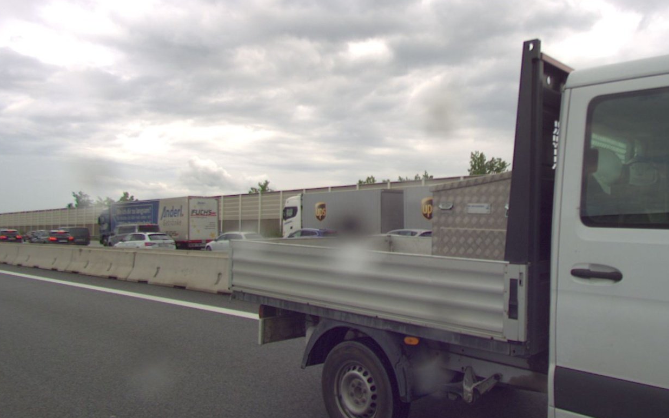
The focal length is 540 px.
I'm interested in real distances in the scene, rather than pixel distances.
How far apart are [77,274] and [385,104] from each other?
17269mm

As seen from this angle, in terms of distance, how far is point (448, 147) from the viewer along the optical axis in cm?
328

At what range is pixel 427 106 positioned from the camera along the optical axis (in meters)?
3.48

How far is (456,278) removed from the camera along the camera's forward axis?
3050 mm

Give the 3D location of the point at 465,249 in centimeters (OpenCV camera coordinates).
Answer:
(75, 22, 299)

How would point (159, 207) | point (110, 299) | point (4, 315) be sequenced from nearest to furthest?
1. point (4, 315)
2. point (110, 299)
3. point (159, 207)

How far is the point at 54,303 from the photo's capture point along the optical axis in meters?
11.8

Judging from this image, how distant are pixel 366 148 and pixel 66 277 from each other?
17.5 m

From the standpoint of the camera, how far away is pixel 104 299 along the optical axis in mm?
12169

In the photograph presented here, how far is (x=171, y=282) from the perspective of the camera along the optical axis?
13.8 m

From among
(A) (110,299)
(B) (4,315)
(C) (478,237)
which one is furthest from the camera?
(A) (110,299)

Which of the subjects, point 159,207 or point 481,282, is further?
point 159,207

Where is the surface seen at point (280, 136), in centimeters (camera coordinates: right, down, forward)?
(-42, -57, 445)

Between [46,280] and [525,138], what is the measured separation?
55.0 feet

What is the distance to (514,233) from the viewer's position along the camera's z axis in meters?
2.77

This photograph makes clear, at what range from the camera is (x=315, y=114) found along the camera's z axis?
410cm

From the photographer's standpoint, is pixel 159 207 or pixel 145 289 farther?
pixel 159 207

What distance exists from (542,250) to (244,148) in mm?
2690

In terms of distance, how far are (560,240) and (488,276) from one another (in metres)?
0.44

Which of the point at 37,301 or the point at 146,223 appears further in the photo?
the point at 146,223

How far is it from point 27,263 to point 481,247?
23.6 meters

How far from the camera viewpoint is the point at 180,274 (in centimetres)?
1377

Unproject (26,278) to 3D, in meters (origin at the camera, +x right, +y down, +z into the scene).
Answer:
(-9.73, 2.17, 18.32)
